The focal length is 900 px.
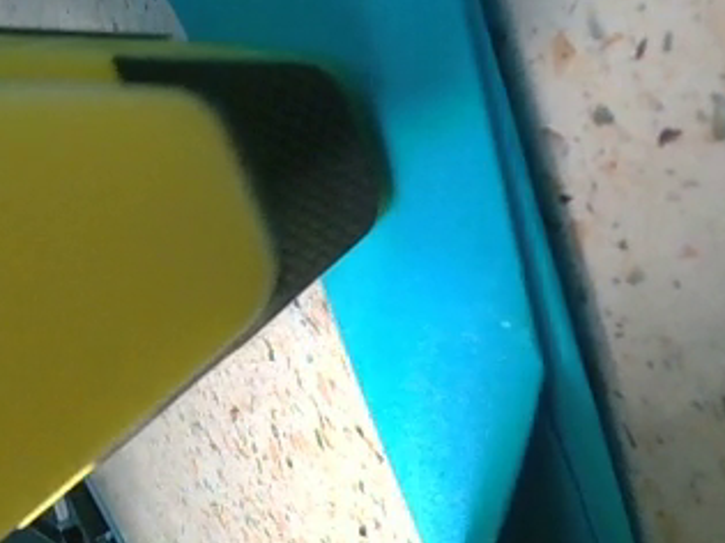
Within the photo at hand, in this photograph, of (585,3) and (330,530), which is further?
(330,530)

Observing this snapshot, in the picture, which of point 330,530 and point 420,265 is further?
point 330,530

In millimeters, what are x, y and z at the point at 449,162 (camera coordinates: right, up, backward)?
(8, 9, -77)

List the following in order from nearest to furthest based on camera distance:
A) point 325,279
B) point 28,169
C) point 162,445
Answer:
1. point 28,169
2. point 325,279
3. point 162,445

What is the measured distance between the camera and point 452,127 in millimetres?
75

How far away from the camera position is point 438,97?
2.97 inches

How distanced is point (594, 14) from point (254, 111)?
0.095 feet

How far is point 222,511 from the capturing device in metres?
0.215

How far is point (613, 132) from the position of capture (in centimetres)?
6.3

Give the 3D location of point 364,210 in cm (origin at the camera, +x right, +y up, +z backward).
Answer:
(0.0, 0.6, -8.3)

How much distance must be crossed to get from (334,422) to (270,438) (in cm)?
3.5

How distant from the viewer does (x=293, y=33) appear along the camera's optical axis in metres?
0.090

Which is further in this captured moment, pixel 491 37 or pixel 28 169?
pixel 491 37

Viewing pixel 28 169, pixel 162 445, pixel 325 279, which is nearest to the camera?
pixel 28 169

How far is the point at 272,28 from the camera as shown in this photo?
0.093 m

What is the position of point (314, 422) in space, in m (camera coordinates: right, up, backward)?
(-0.007, -0.023, -0.138)

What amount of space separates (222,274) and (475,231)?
28 mm

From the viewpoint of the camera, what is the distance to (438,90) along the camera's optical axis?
0.075m

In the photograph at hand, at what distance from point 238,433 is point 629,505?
0.118m

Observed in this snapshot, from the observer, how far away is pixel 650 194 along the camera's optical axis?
0.061 metres

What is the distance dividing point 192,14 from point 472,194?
4.8 cm

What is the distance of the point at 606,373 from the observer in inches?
2.81

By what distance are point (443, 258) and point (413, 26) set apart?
2.1cm
